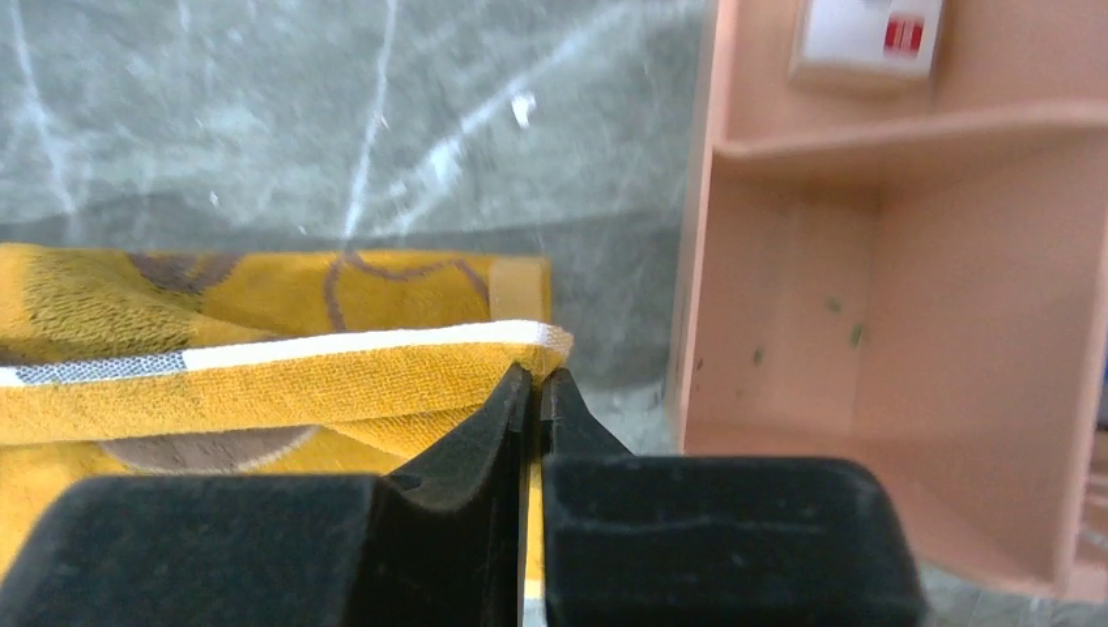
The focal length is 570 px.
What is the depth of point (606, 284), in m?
0.19
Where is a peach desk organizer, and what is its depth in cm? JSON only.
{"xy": [890, 312], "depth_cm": 16.6}
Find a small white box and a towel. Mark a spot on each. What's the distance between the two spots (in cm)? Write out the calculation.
Small white box: pixel (864, 46), depth ≈ 13.7 cm
Towel: pixel (197, 362), depth ≈ 16.2 cm
Gap in the image plane ≈ 19.5 cm
Depth gap = 16.2 − 13.7 = 2.5 cm
Total distance = √(gap in the image plane² + depth gap²) = √(19.5² + 2.5²) = 19.7 cm
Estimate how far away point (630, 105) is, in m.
0.18
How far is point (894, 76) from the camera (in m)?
0.14
